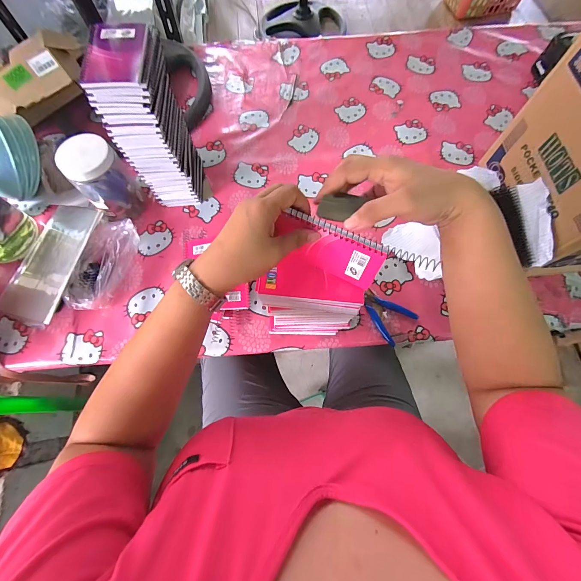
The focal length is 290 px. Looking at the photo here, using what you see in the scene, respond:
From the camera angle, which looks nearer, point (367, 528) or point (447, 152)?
point (367, 528)

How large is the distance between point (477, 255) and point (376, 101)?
679 mm

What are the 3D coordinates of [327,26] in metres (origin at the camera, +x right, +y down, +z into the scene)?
(0.171, -1.233, 1.359)

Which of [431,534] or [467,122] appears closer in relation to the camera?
[431,534]

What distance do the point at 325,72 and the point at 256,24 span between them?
850mm

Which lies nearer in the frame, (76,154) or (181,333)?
(181,333)

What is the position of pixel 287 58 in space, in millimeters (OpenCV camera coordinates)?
(-9, -661, 828)

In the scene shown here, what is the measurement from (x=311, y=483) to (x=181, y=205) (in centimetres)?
64.2

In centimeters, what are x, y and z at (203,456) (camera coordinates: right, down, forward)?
(-7.9, 15.1, 26.5)

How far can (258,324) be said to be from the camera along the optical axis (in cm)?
58.0

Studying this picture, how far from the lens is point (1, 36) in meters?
0.810

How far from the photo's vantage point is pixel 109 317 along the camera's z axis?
23.38 inches

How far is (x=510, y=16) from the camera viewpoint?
1408 millimetres

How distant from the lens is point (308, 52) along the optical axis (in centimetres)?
83.1

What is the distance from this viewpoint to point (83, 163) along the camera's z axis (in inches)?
20.95

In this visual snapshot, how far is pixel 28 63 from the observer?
626 mm

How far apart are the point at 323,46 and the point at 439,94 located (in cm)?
35.4

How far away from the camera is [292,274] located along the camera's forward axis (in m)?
0.372

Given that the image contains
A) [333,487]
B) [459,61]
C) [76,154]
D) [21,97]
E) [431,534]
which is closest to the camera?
[431,534]

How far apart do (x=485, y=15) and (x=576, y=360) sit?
1.598 meters

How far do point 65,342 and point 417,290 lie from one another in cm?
70.8

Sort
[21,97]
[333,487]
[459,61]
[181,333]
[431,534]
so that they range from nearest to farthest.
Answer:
[431,534] < [333,487] < [181,333] < [21,97] < [459,61]

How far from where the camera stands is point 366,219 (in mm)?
282
